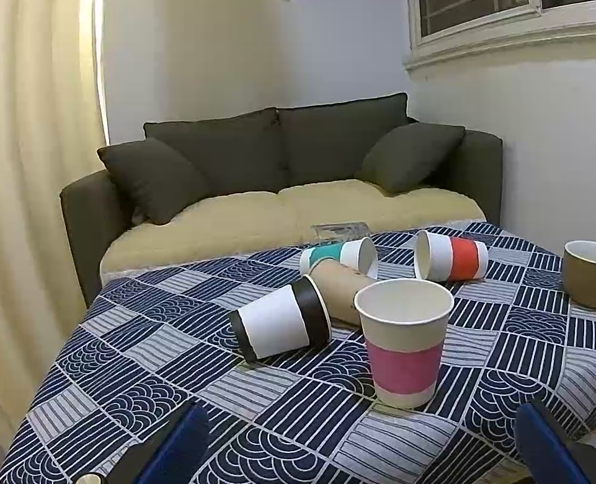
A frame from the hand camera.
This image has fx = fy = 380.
<question>Which object lies further away from the lens, the dark sofa near <288, 181> or the pink-banded paper cup near <404, 341>?</question>
<answer>the dark sofa</answer>
<question>Which object lies further away from the lens, point <235, 41> or the patterned table near <263, 442>?</question>
<answer>point <235, 41></answer>
<question>Which object lies further away from the lens, the brown cup near <341, 294> or the red-banded cup near <451, 254>?</question>
<answer>the red-banded cup</answer>
<question>Which object lies further away from the lens, the black-and-white cup near <280, 319> or point <50, 264>?</question>
<answer>point <50, 264></answer>
<question>Which object lies further away from the lens, point <337, 286> or point <308, 212>?</question>
<answer>point <308, 212></answer>
<question>Which object lies further away from the lens, point <206, 322> or point <542, 40>?</question>
<answer>point <542, 40></answer>
<question>What's the range from the camera to point <310, 237> in inches?</question>
<answer>roughly 40.2 inches</answer>
